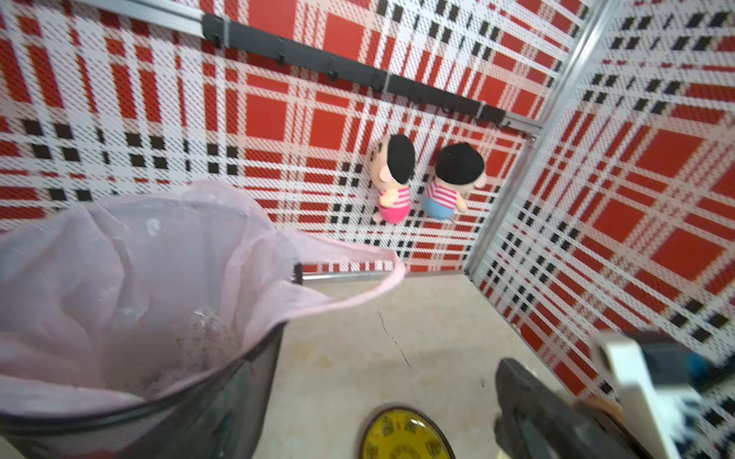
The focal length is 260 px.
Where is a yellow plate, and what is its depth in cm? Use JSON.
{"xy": [402, 434], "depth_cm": 40.8}
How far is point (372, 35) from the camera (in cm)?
45.1
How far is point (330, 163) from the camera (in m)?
0.562
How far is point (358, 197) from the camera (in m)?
0.636
